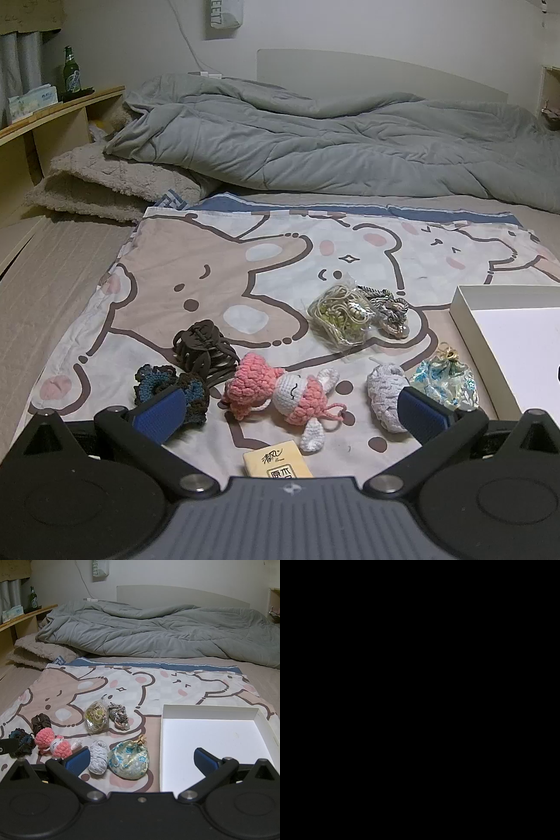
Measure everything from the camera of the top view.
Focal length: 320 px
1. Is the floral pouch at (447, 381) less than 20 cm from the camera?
no
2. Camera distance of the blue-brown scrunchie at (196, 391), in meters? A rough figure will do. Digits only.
0.32
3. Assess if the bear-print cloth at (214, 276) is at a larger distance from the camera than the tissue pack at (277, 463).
yes
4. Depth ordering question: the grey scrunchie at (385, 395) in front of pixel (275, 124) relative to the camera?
yes
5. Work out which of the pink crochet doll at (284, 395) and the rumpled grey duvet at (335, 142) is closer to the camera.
pink crochet doll
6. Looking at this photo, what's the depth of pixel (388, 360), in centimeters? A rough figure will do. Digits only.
38
